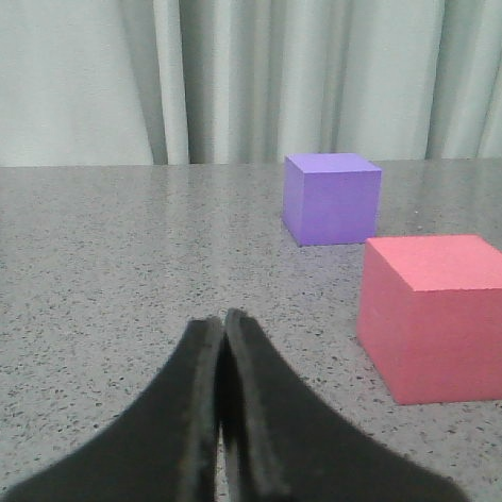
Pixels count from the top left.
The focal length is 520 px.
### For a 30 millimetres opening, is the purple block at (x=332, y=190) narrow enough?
no

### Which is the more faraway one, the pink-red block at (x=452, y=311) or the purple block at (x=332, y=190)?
the purple block

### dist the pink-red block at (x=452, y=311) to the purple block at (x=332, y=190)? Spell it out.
one hundred eighty-five millimetres

